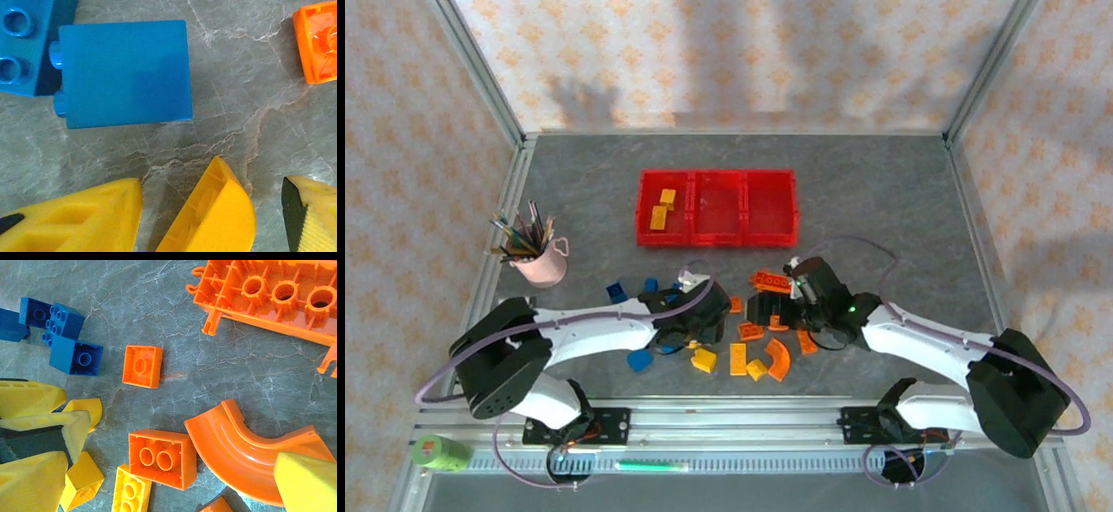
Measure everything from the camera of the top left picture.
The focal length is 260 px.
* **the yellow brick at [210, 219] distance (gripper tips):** 0.012 meters
